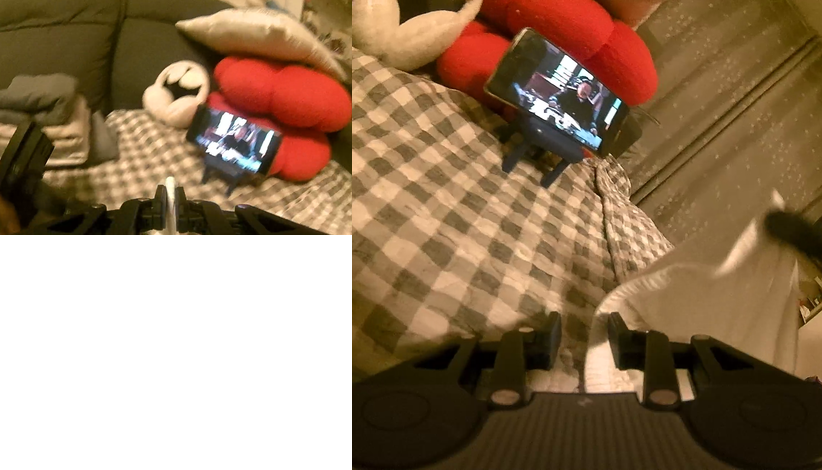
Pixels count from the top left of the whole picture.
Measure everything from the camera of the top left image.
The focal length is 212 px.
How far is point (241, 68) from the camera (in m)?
0.402
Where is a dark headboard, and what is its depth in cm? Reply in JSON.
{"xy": [42, 27], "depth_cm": 44.1}
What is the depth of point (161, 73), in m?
0.561
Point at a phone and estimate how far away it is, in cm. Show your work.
Pixel: (235, 141)
Endpoints: (224, 162), (242, 117)
Size in pixels = √((242 − 224)² + (162 − 117)²) = 48 px
True size ≈ 8.0 cm
Depth = focal length × true size ÷ size in pixels = 212 × 8.0 ÷ 48 = 35.3 cm
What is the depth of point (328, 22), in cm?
115.3
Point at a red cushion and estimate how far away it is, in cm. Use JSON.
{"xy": [284, 98], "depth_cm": 34.3}
